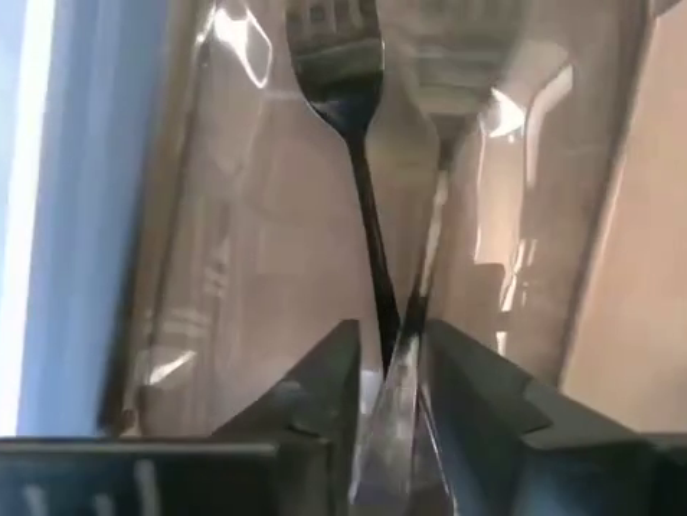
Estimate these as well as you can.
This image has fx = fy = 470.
| approach-axis distance from the fingertips to the dark fork at pixel (331, 23) | 1.2 inches |
| lateral correction for the dark fork at pixel (331, 23) | left by 0.6 inches |
